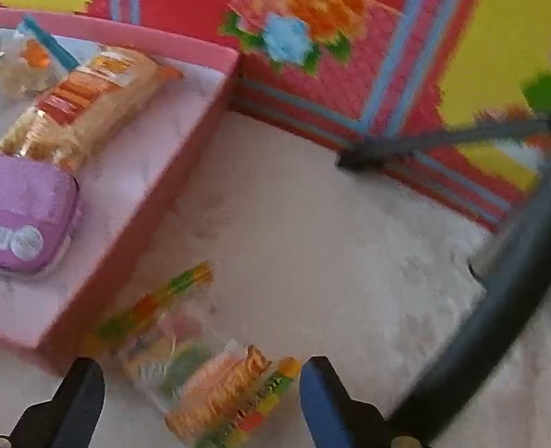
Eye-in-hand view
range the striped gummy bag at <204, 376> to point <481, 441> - 11.8 centimetres.
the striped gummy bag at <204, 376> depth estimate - 11.5 centimetres.
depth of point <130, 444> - 11.6 centimetres.
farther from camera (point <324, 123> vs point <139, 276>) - Point <324, 123>.
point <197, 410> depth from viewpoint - 11.0 centimetres.
